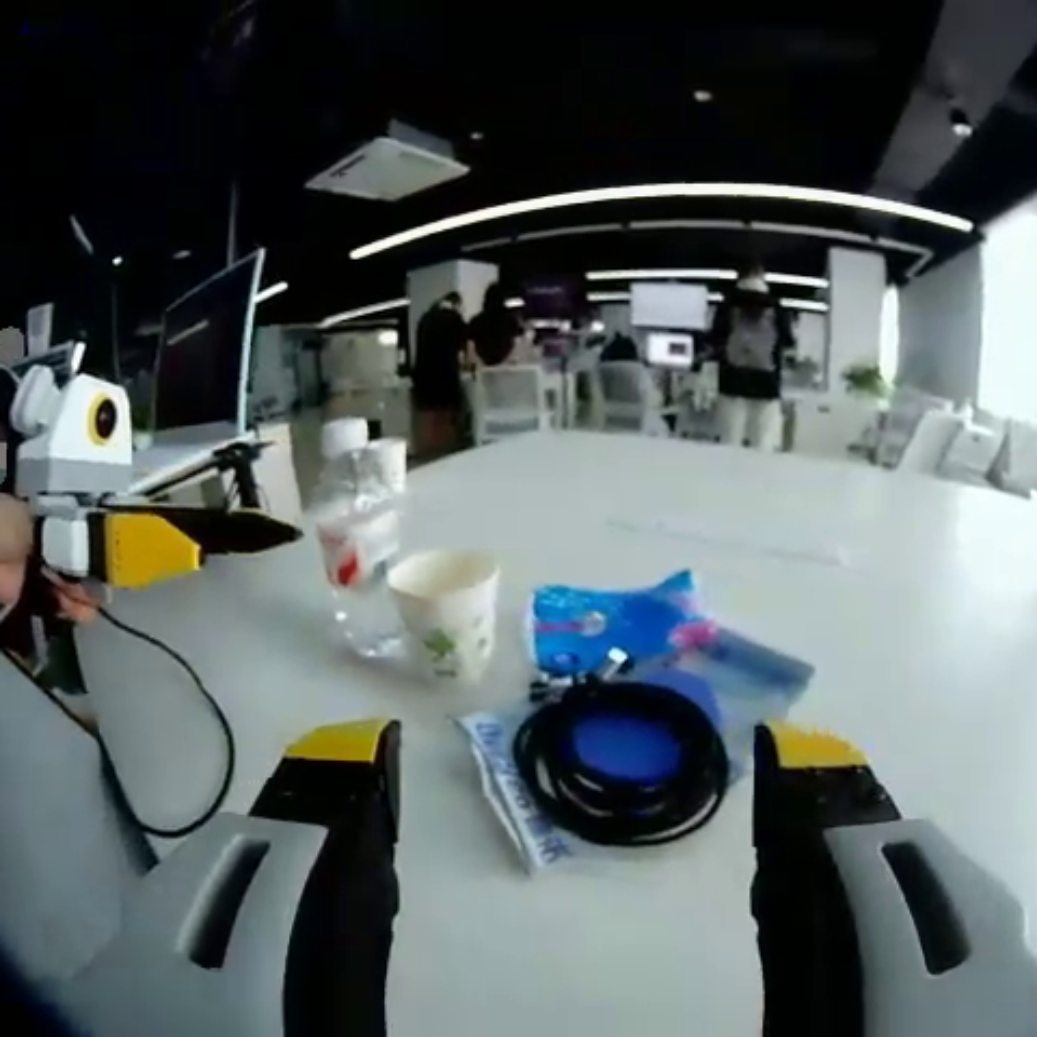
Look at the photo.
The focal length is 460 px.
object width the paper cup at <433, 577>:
6.0 centimeters
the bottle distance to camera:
28.5 centimeters
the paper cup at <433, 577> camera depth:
31.6 centimeters
